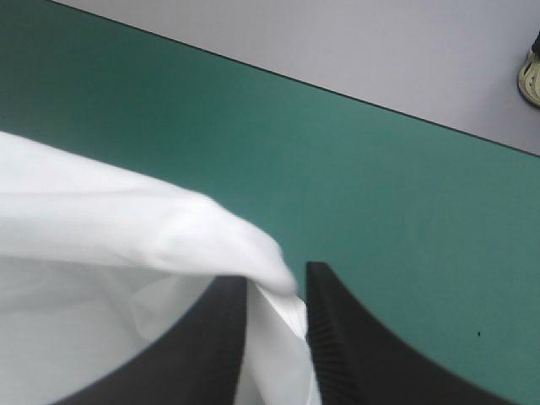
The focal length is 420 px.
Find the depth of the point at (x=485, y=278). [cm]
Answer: About 27.2 centimetres.
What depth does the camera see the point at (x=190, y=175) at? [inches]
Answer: About 11.4 inches.
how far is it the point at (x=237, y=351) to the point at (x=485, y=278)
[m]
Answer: About 0.226 metres.
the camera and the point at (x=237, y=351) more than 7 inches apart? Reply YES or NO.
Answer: NO.
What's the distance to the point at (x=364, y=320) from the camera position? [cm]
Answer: About 8.6 centimetres.
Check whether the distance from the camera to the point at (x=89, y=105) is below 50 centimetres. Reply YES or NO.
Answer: YES.
